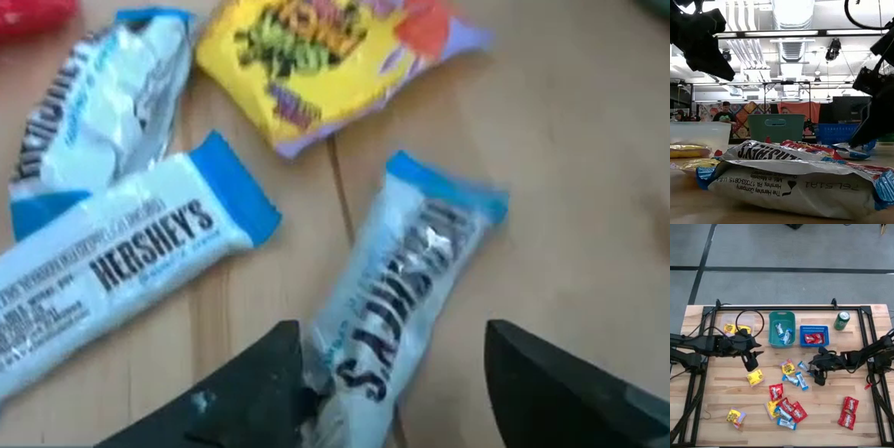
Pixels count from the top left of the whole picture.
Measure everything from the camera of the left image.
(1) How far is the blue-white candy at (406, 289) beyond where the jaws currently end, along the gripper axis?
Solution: 0.7 centimetres
